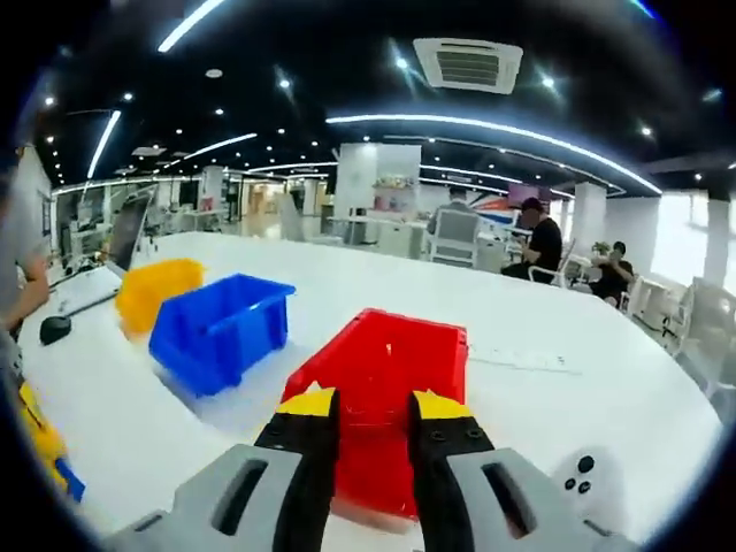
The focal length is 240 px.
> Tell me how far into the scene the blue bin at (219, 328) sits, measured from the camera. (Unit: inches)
7.2 inches
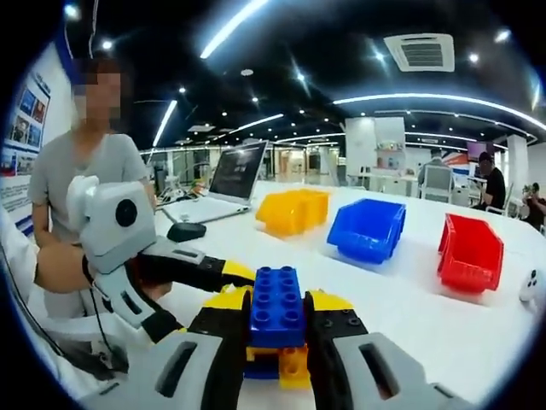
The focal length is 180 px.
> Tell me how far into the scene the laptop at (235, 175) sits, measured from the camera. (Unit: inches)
27.5 inches
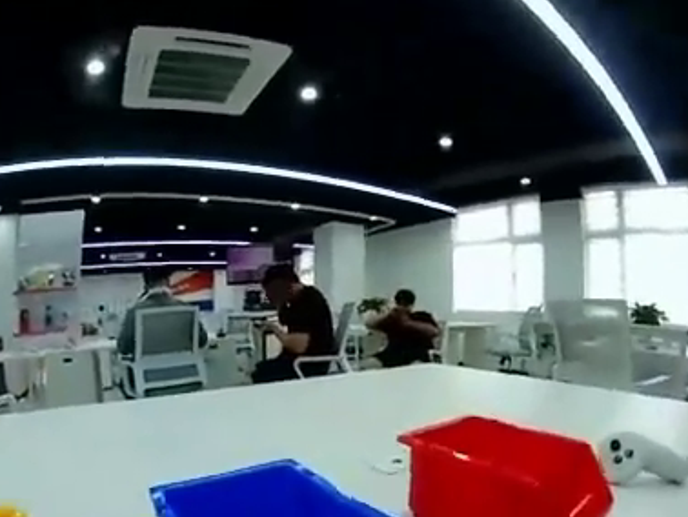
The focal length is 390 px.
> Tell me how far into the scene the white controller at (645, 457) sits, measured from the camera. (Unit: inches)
11.5 inches
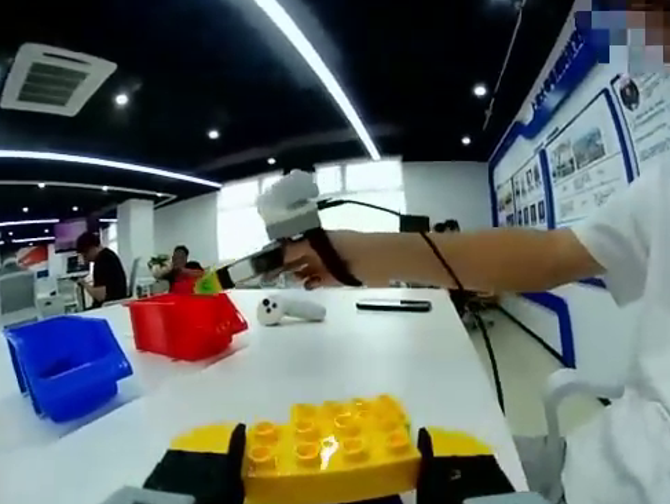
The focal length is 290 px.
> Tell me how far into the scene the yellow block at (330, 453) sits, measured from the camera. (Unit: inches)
3.3 inches
